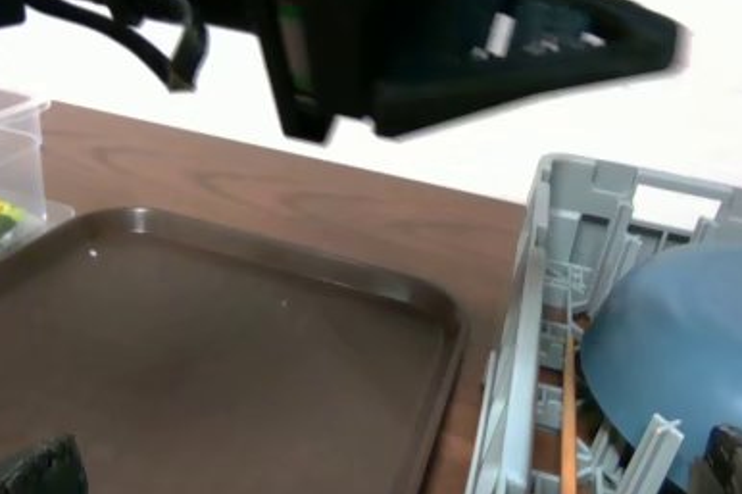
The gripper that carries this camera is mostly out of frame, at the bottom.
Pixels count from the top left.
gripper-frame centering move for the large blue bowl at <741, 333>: Right 154 mm and down 69 mm
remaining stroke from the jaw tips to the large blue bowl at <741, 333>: 157 mm
